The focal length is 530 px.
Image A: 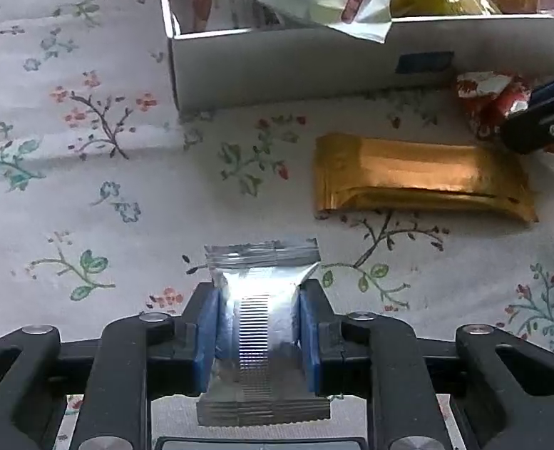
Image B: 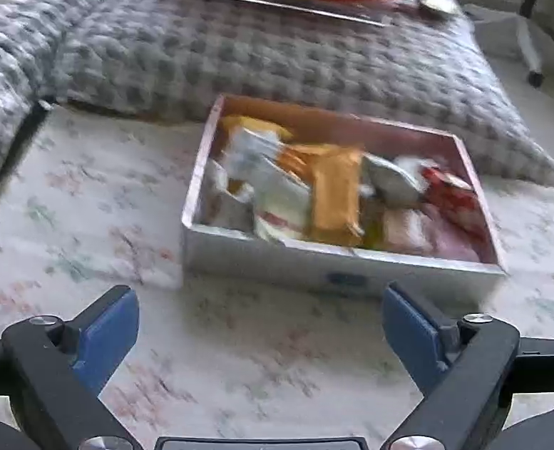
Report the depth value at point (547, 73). 184 centimetres
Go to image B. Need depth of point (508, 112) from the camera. 60 centimetres
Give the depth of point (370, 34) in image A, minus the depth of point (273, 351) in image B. -16 centimetres
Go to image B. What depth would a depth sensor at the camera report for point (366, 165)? 43 centimetres
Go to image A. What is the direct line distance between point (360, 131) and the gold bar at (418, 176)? 4 centimetres
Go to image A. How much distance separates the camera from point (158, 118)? 25 centimetres
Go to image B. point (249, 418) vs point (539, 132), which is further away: point (539, 132)
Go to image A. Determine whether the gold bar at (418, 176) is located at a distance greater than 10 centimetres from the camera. yes
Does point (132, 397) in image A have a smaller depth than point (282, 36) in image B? yes
